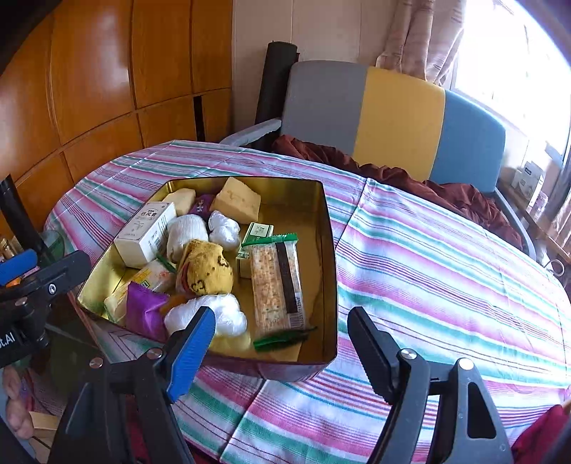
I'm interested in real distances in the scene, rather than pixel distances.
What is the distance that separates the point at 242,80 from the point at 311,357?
1559 millimetres

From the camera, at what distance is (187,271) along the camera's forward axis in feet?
0.65

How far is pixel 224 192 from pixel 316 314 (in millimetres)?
211

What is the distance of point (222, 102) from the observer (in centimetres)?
113.4

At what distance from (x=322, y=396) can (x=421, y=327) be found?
0.14m

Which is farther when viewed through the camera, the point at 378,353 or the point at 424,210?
the point at 424,210

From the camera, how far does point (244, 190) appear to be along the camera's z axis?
0.34 metres

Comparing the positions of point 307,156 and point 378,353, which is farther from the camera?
point 307,156

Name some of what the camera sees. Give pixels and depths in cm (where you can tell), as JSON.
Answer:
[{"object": "purple packet", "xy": [143, 314], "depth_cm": 16.8}, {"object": "dark red cloth", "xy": [409, 182], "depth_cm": 44.5}, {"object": "white box", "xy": [146, 232], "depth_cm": 24.0}, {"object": "gold tin", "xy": [330, 250], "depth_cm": 23.5}, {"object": "yellow sock", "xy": [209, 271], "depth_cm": 19.4}, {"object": "clear cracker pack", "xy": [277, 282]}]

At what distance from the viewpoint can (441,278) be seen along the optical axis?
0.867 ft

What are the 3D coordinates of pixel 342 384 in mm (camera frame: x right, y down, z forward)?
(57, 128, 171)

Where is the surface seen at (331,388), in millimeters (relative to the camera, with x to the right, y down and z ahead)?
(47, 130, 169)

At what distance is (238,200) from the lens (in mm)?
316

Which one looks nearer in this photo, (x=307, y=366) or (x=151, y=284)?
(x=307, y=366)

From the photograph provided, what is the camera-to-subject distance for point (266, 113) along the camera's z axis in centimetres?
102.5

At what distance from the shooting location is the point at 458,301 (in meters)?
0.23

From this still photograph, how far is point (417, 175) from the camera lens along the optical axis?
0.81 meters

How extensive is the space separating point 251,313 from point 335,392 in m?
0.12
